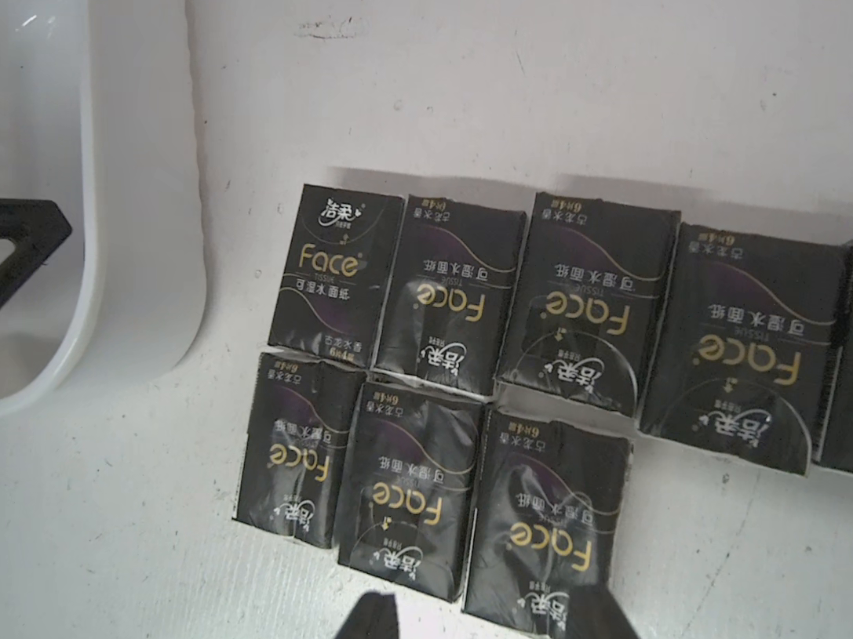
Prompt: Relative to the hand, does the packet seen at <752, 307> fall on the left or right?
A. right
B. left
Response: A. right

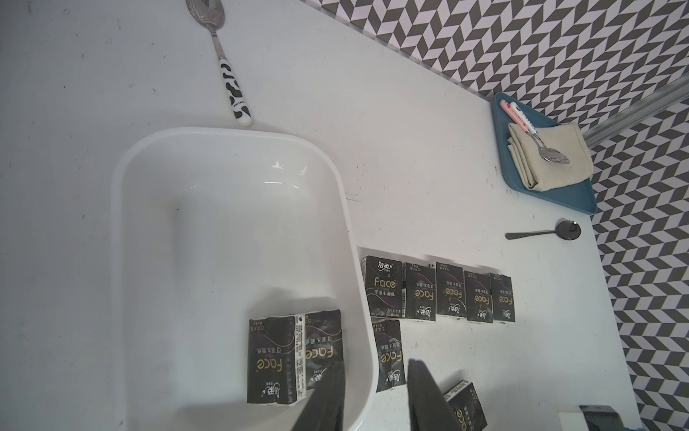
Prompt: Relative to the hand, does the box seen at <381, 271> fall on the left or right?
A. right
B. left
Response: A. right

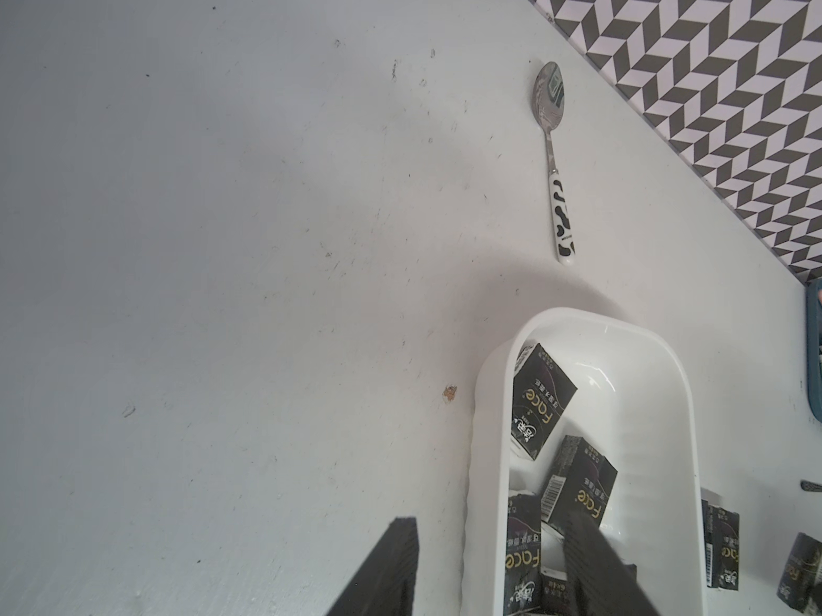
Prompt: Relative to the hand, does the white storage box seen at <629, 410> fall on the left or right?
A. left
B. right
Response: B. right

